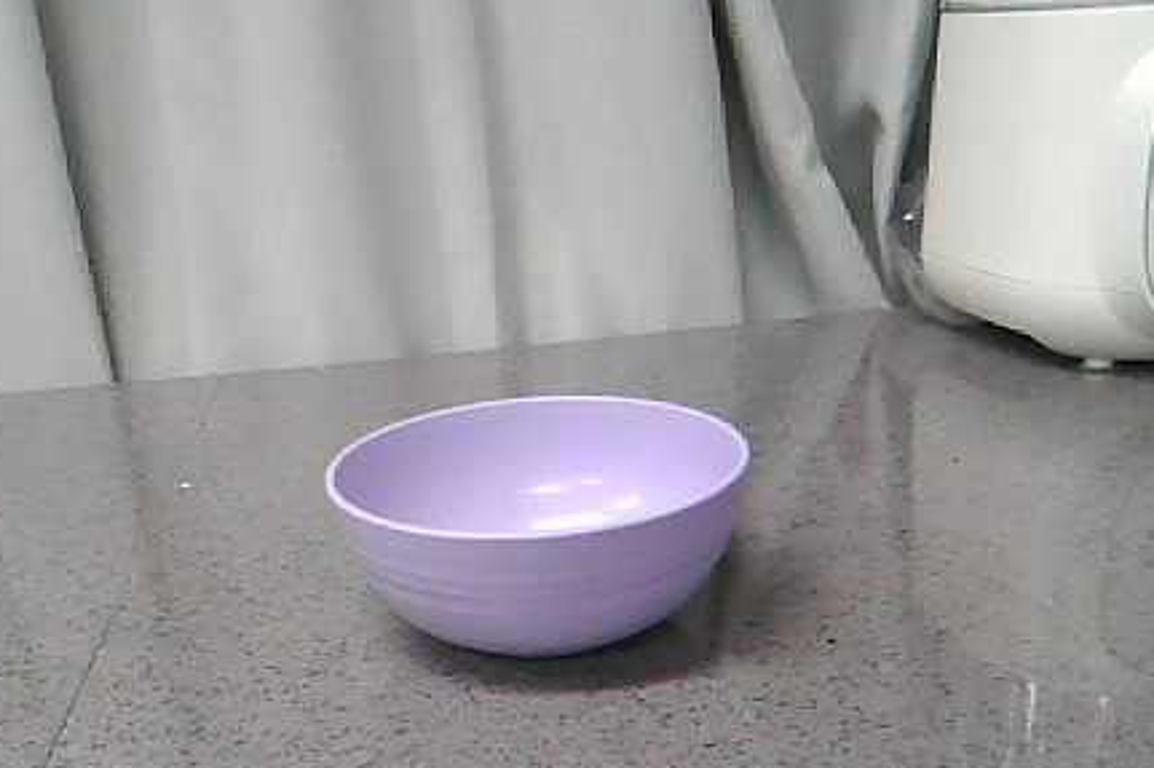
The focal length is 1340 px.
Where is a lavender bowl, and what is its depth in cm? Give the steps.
Pixel: (560, 563)
Edges: (346, 525), (732, 525)
Apparent span = 732 - 346 = 386 px
Actual span ~ 11.3 cm
Distance = focal length * actual span / apparent span = 1340 * 11.3 / 386 = 39.2 cm
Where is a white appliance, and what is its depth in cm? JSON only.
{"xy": [1131, 121], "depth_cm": 57.6}
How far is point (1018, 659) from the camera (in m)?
0.396
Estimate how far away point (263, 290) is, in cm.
79.2
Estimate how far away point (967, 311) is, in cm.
72.0
